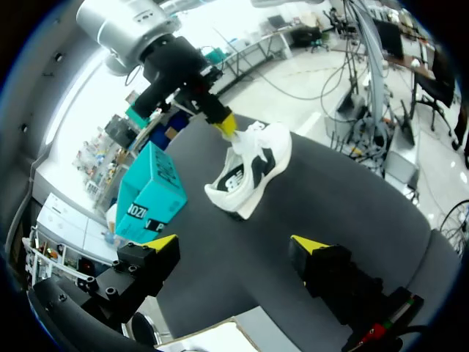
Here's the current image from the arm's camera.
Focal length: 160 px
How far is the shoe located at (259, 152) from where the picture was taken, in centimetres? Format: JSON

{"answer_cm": 34.8}

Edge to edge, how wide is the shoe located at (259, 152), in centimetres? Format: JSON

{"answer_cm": 12.6}

